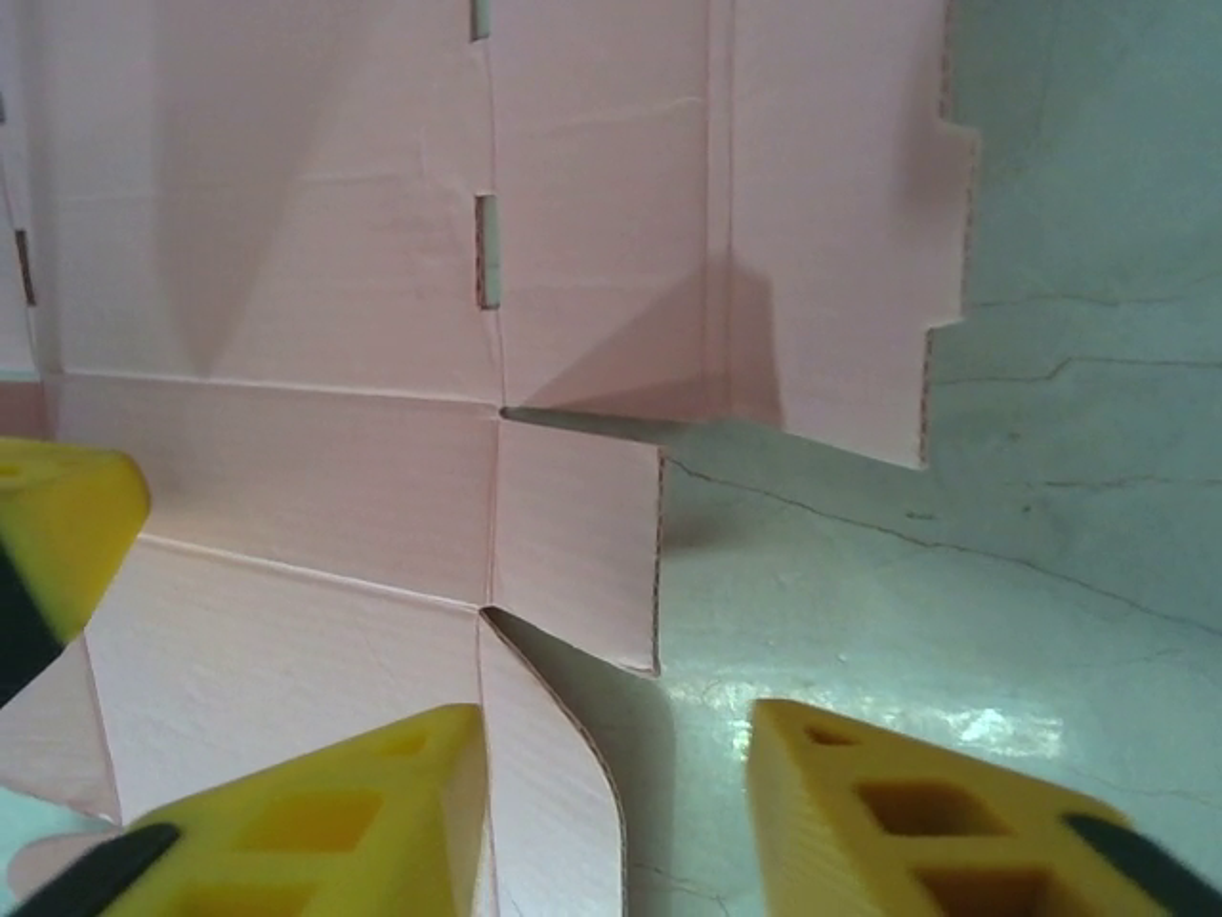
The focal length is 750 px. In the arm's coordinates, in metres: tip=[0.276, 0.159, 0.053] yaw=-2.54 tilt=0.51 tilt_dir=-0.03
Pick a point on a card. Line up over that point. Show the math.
Card: pixel (287, 230)
Spot straight below the gripper: (716, 622)
Offset right in the picture ≈ -0.093 m
Offset up in the picture ≈ 0.073 m
Picture right, in the arm's axes = (cos(yaw), sin(yaw)) = (cos(-2.54), sin(-2.54)) = (-0.824, -0.566)
Picture up, in the arm's axes = (-sin(yaw), cos(yaw)) = (0.566, -0.824)
Move = offset right × picture right + offset up × picture up = -0.093 × (-0.824, -0.566) + 0.073 × (0.566, -0.824) = (0.118, -0.008) m
New position = tip + move = (0.276, 0.159) + (0.118, -0.008) = (0.394, 0.151) m
Distance to move = √(0.118² + (-0.008)²) = 0.118 m
Lined up to begin with (within 0.02 m)? 0.118 ≥ 0.02, so no
